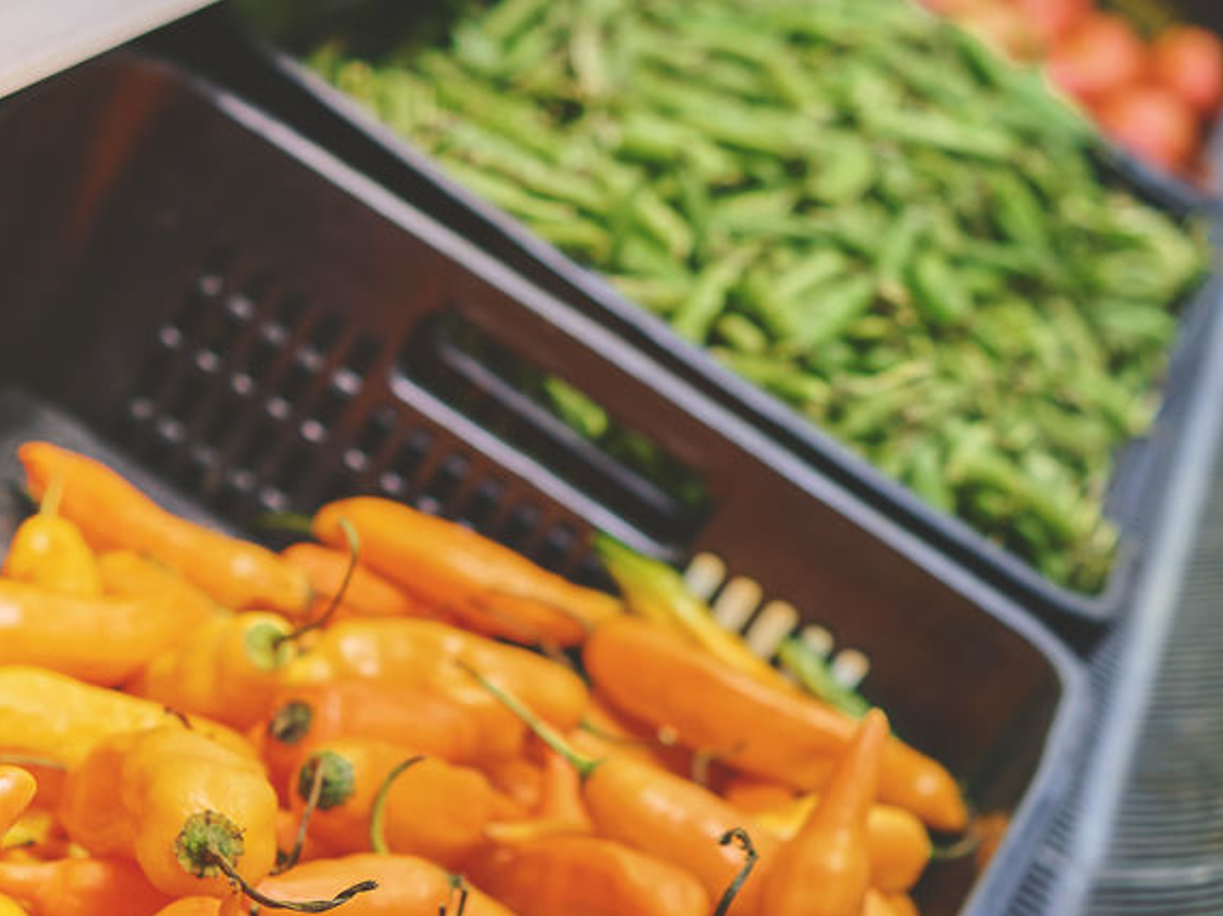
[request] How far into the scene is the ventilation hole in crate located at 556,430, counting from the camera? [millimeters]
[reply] about 703 mm
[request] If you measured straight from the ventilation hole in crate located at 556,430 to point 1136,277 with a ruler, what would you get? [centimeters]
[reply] about 36.1 cm
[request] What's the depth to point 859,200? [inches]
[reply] about 34.8 in
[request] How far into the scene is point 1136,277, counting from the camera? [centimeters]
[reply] about 96.8 cm
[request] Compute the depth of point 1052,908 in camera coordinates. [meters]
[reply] about 0.704 m
